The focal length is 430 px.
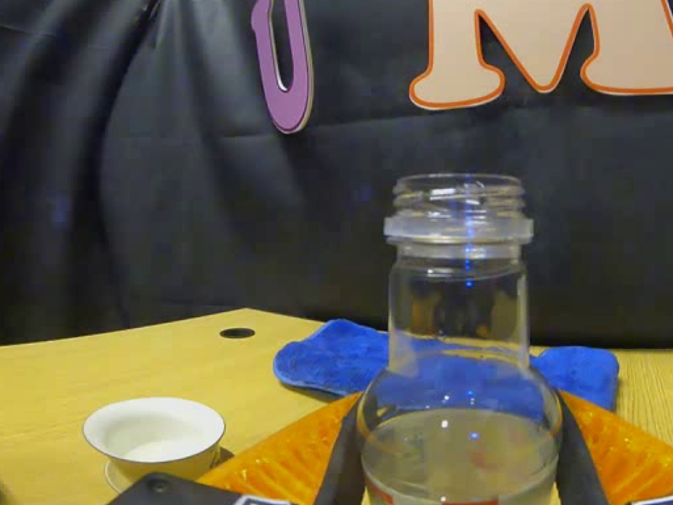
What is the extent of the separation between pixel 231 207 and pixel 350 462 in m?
0.804

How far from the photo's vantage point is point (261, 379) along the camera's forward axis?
1.627 feet

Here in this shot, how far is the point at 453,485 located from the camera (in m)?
0.101

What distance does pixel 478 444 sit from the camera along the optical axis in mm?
102

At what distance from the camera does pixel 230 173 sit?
862mm

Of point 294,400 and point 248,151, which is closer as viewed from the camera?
point 294,400

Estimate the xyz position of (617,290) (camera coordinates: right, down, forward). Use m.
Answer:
(0.350, 0.063, 0.445)

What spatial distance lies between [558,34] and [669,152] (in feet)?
0.769

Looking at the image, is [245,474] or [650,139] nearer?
[245,474]

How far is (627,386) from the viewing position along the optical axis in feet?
1.201

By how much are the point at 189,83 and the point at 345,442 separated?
1019 mm

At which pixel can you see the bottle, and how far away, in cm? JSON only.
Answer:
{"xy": [461, 493], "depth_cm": 9.9}

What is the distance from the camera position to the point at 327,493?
0.093 metres

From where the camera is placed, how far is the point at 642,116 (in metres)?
0.384

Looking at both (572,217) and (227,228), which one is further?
(227,228)

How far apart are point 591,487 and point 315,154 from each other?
670mm

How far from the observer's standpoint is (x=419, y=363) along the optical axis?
4.52 inches

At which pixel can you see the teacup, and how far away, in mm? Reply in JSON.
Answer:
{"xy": [152, 432], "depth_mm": 261}

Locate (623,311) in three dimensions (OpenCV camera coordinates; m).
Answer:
(0.362, 0.096, 0.444)
